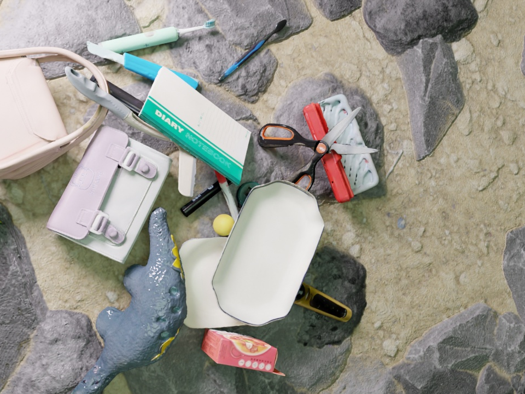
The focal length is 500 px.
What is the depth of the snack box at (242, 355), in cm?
88.8
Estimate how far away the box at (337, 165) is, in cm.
97.9
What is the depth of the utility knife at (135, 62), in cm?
90.0
